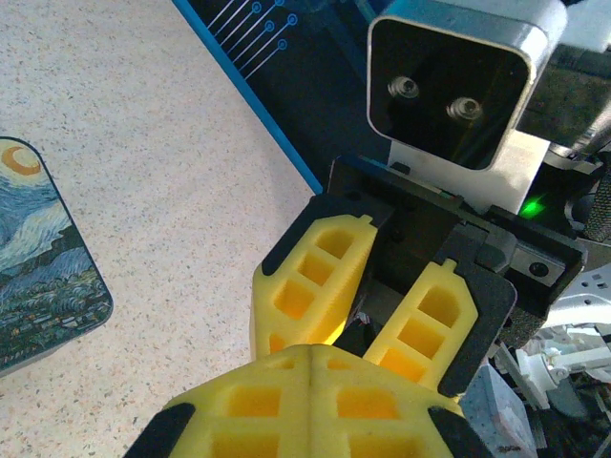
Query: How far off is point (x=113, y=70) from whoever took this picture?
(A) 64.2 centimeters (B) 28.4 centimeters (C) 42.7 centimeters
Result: C
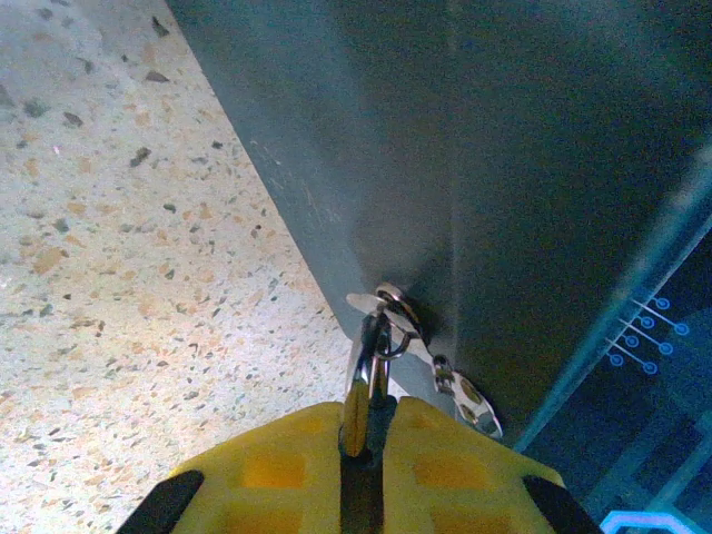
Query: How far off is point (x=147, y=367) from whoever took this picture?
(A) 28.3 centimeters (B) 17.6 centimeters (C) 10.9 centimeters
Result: C
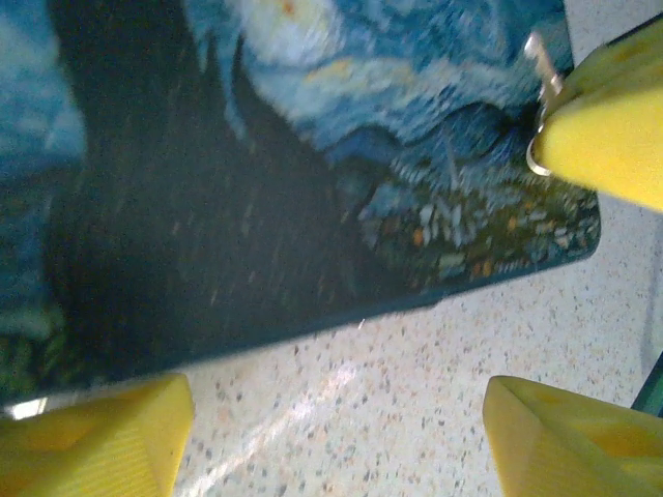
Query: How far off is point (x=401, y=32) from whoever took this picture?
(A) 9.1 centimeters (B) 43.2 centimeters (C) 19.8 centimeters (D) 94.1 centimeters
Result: A
